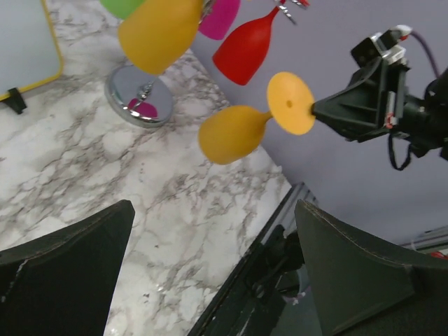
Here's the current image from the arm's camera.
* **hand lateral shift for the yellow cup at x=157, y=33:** left by 8cm
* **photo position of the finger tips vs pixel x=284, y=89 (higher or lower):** lower
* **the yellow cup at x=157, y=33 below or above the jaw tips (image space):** above
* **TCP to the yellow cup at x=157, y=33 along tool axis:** 26cm
